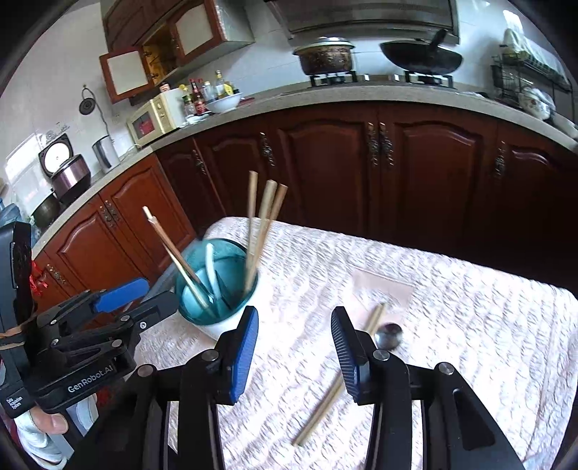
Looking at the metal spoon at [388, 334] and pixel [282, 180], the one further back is pixel [282, 180].
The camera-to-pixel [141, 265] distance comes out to 112.0 centimeters.
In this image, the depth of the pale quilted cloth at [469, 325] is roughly 23.8 centimeters.
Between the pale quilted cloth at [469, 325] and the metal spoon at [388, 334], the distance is 13.3 centimeters.
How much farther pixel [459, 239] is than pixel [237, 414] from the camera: 43.8 centimeters.
